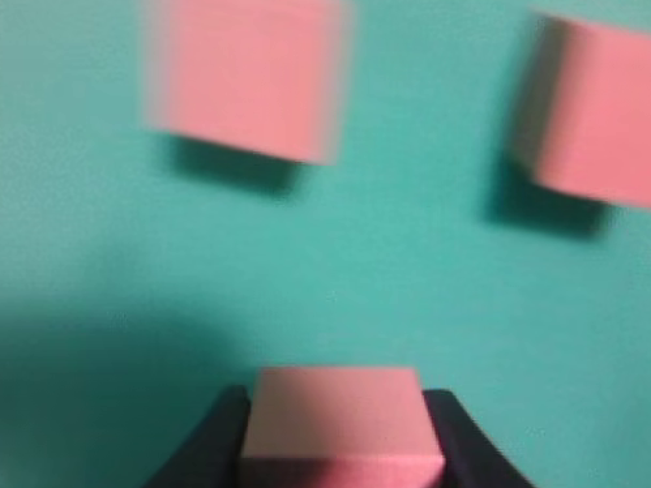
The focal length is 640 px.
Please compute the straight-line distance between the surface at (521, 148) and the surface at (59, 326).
0.126 m
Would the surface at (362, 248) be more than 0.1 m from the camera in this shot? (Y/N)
Y
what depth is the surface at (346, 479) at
0.090 m
